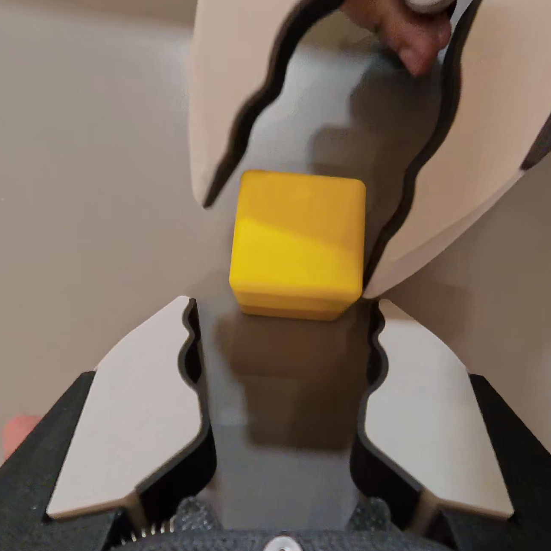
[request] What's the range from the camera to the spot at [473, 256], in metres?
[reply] 0.15 metres from the camera.
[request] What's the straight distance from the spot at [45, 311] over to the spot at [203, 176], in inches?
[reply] Around 4 inches, point to point.
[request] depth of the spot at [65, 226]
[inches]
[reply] About 6 inches.
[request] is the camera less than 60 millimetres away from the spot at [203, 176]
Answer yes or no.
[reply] No
